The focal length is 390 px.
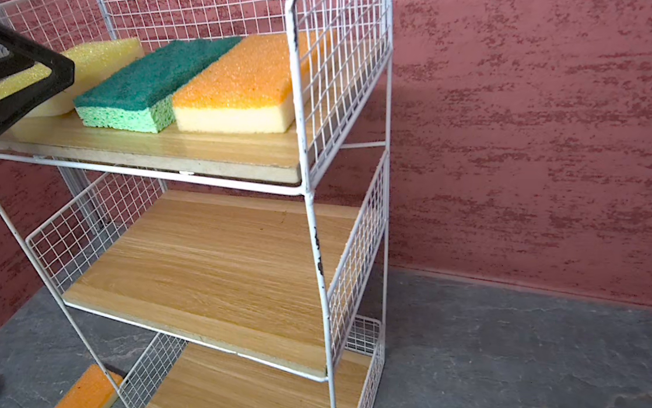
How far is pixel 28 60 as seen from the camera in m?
0.25

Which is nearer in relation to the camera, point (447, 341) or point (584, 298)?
point (447, 341)

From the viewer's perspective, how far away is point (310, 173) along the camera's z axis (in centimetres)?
19.3

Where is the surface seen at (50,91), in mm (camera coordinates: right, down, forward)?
(-177, -67, 234)

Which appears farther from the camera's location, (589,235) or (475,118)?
(589,235)

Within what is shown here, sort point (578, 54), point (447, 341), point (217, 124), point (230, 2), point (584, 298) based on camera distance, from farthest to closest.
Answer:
point (584, 298), point (447, 341), point (230, 2), point (578, 54), point (217, 124)

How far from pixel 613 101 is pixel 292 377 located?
49.9 cm

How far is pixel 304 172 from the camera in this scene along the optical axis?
0.18m

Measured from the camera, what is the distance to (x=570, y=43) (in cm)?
48.7

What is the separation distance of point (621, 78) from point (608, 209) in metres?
0.17

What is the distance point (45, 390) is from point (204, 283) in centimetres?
43.4

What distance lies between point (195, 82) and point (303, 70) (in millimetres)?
68

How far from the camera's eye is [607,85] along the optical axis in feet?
1.64

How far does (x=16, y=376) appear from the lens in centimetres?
57.8

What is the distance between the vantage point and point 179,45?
313 mm

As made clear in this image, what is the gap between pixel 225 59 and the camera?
267mm

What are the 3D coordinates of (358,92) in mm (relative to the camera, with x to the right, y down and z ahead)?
(18, -67, 267)

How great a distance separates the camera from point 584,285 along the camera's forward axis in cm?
65.0

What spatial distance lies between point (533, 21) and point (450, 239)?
304 millimetres

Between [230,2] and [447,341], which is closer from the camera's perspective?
[230,2]

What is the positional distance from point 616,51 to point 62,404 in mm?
813

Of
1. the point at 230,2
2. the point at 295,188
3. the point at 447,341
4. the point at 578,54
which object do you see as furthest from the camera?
the point at 447,341

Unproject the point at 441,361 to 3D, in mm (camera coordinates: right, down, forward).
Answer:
(157, 208, 567)
